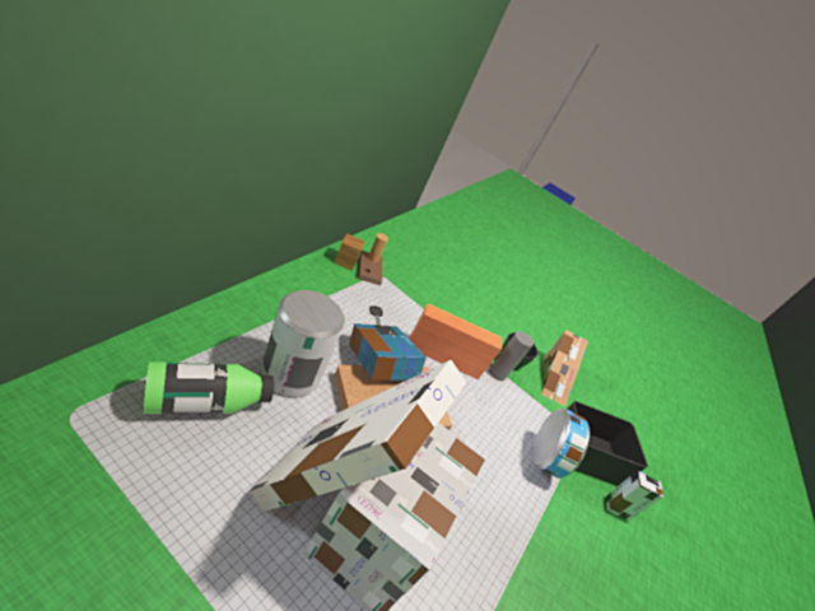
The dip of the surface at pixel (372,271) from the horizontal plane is 4 degrees.
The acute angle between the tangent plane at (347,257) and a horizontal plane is 90 degrees.
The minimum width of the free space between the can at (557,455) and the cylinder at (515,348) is 0.092 metres.
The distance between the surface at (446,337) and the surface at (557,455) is 0.212 metres.
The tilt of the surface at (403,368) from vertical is 20 degrees.
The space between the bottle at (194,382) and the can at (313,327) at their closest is 0.005 metres.
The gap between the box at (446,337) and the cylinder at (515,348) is 0.017 metres.
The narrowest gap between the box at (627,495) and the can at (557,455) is 0.079 metres.
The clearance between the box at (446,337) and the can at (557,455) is 0.106 metres.
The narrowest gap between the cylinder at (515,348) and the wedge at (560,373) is 0.064 metres.
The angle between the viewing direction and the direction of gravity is 55 degrees.
